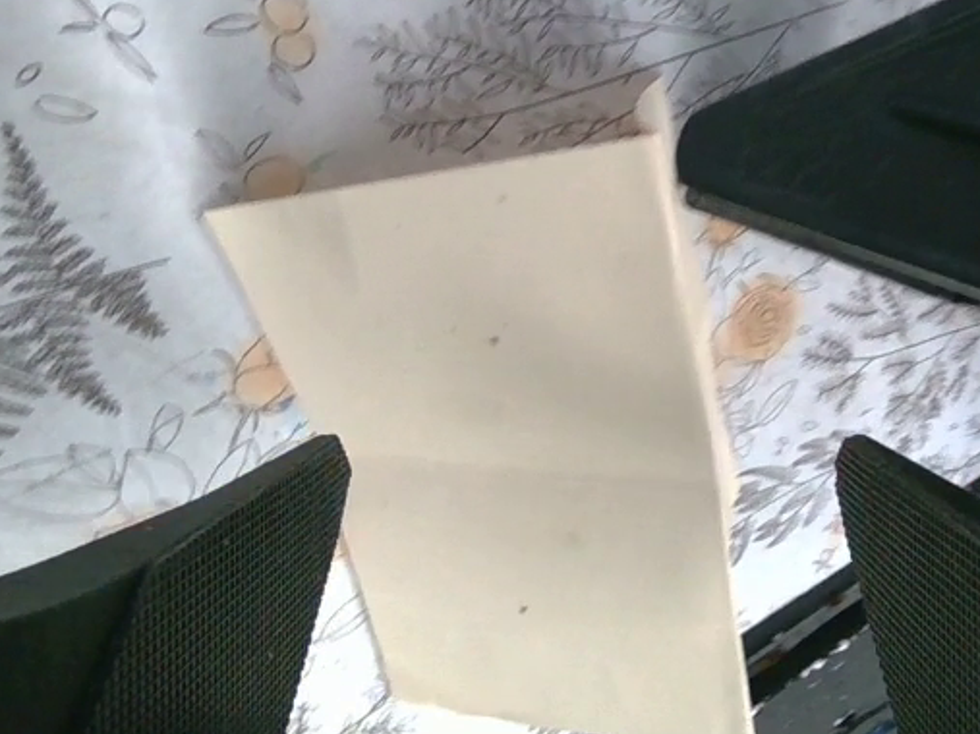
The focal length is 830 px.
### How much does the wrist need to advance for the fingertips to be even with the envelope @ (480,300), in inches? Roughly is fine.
1 in

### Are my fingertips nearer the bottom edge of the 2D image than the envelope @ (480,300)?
yes

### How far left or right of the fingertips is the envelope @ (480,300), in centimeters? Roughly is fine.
left: 2 cm

